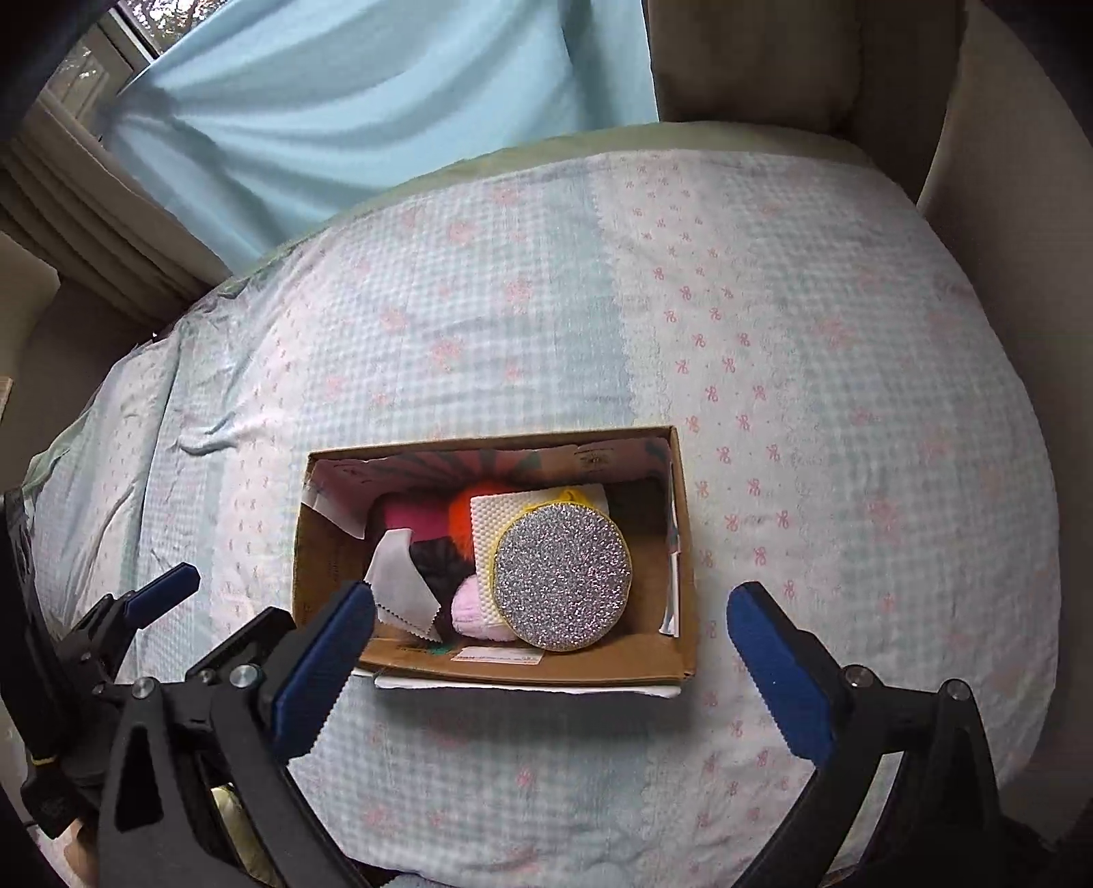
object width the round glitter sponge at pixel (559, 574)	102 mm
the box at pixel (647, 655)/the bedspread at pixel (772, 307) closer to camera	the box
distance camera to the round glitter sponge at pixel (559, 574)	292 mm
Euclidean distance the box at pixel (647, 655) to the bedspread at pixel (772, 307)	367 mm
